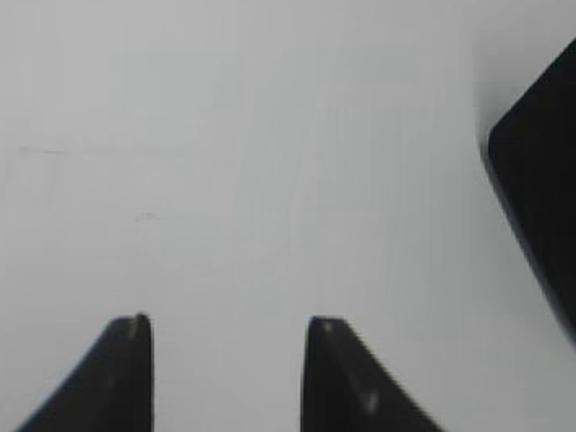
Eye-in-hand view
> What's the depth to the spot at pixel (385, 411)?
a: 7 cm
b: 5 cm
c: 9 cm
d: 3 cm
c
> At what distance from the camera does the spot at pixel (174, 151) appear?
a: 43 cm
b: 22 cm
a
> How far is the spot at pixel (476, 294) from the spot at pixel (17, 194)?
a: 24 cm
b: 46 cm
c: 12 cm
a
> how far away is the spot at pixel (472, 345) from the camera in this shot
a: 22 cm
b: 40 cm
b
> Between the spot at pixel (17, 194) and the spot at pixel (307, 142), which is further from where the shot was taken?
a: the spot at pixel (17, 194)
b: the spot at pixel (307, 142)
b
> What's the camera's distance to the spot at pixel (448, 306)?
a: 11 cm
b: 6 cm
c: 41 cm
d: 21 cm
c
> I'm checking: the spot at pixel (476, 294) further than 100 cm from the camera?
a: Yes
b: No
b
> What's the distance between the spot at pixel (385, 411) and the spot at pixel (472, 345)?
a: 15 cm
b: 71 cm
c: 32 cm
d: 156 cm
c
